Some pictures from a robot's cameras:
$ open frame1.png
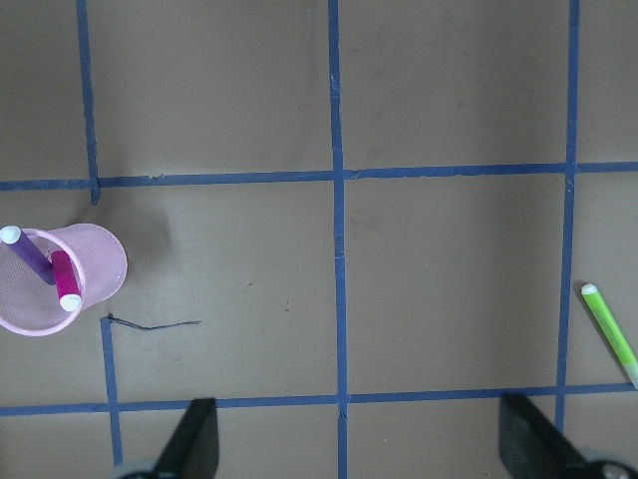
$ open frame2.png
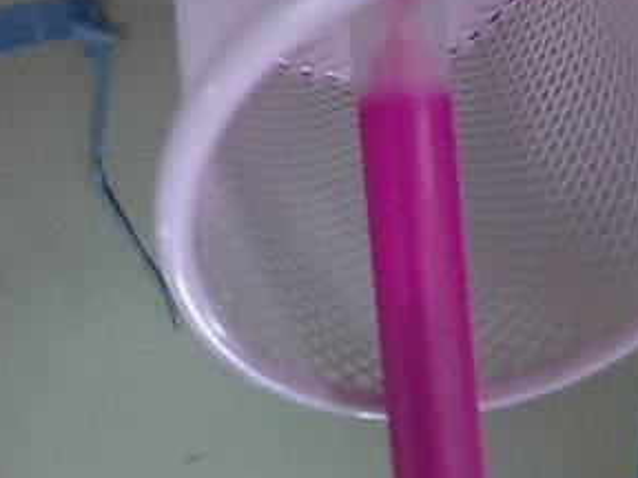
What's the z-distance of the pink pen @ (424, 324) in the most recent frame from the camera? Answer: I'd say 13.3 cm.
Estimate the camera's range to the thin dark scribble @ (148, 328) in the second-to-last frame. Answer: 48.5 cm or so.
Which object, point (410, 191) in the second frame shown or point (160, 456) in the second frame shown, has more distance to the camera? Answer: That's point (160, 456) in the second frame shown.
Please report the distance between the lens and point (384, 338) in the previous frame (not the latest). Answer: 49.3 cm or so.
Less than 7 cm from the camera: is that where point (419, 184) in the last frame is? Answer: no
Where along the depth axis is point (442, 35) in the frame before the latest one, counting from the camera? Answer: About 45.5 cm.
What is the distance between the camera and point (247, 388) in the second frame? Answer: Around 31.8 cm.
